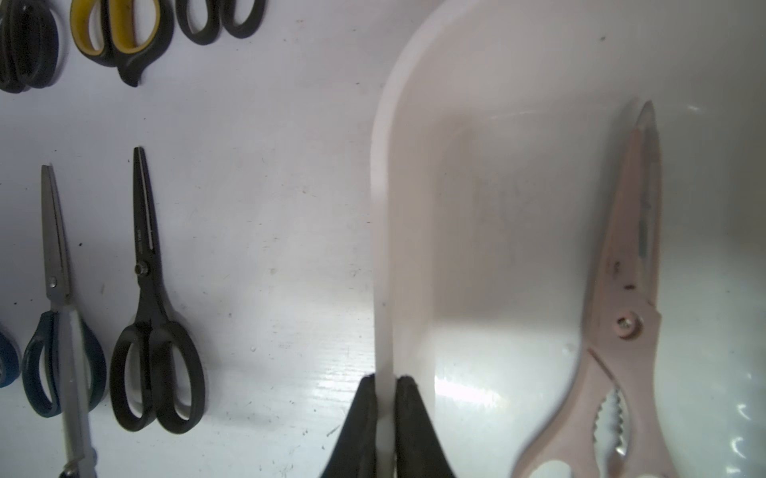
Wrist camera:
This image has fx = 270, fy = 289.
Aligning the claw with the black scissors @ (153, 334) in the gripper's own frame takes 14.4 centimeters to the left and 3.8 centimeters down.
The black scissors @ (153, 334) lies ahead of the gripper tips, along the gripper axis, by 6.1 centimeters.
